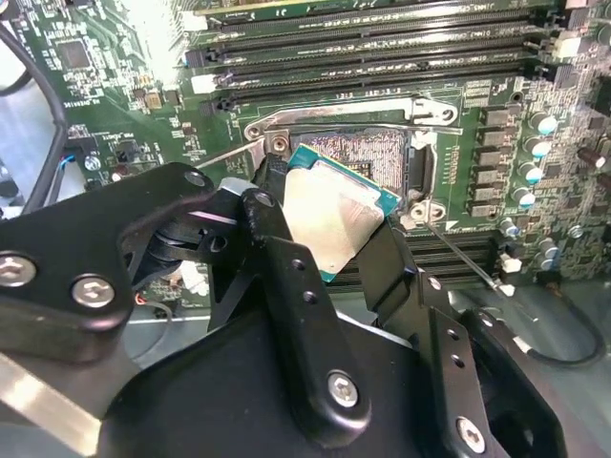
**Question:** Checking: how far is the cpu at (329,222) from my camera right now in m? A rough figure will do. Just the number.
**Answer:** 0.15

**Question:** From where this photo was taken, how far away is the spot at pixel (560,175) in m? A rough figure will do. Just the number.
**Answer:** 0.20

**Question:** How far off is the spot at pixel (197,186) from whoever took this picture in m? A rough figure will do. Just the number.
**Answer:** 0.10

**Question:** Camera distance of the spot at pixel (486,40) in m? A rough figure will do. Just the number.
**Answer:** 0.16

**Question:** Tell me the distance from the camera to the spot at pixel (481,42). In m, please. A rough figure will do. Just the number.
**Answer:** 0.16

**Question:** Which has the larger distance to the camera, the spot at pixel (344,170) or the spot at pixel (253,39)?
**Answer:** spot at pixel (253,39)

